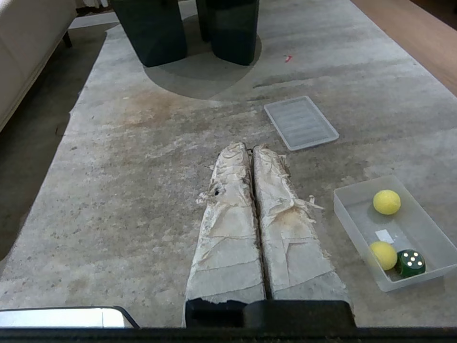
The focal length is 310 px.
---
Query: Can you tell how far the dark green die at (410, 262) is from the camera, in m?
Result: 0.68 m
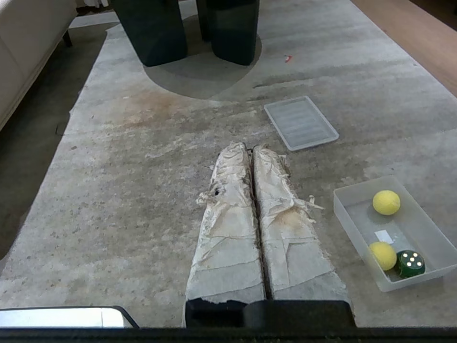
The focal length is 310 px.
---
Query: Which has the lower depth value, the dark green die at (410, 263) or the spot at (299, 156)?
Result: The dark green die at (410, 263)
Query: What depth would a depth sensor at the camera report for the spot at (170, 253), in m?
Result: 0.82 m
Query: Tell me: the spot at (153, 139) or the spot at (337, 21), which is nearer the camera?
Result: The spot at (153, 139)
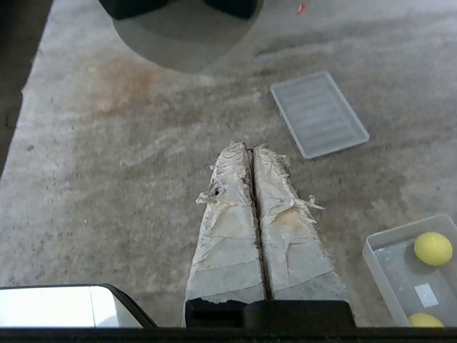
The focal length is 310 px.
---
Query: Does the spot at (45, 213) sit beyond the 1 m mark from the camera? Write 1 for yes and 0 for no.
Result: 0
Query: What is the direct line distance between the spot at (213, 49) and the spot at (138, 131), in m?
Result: 0.40 m
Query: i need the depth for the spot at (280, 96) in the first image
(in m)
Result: 1.25 m
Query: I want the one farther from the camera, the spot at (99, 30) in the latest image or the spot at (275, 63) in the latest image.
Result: The spot at (99, 30) in the latest image
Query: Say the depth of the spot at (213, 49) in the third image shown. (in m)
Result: 1.05 m
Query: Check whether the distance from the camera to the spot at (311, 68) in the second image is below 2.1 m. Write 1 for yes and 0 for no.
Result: 1
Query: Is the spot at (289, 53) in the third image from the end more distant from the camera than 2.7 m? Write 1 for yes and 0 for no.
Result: 0
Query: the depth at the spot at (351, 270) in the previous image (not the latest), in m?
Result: 0.74 m
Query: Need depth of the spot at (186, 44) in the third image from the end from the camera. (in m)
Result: 1.53 m
